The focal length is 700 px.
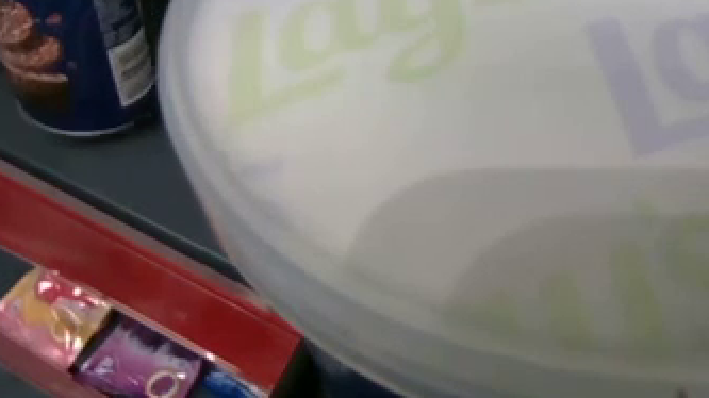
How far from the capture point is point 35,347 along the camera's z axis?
764 mm

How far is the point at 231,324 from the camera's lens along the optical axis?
314 mm

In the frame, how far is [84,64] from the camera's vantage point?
33.1cm

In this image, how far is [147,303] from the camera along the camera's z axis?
0.34 meters

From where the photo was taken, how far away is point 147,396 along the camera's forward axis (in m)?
0.71

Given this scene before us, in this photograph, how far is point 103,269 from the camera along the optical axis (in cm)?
34.4

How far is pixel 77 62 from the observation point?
33.0 centimetres

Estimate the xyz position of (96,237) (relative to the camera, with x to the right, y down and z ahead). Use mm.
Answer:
(-113, 19, 341)

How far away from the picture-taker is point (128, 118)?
1.182 feet

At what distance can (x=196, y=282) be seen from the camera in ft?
1.05
